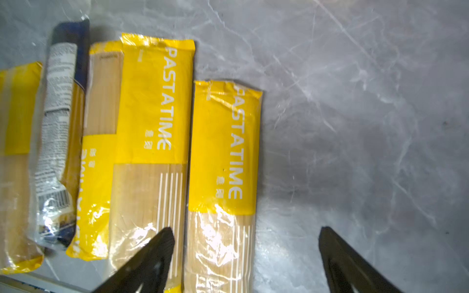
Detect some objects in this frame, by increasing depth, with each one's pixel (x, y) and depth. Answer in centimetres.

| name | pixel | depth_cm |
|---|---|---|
| yellow spaghetti pasta package | [224, 162] | 18.7 |
| yellow spaghetti pasta package | [90, 242] | 18.7 |
| dark blue pasta package | [54, 162] | 18.8 |
| yellow spaghetti pasta package | [149, 182] | 18.8 |

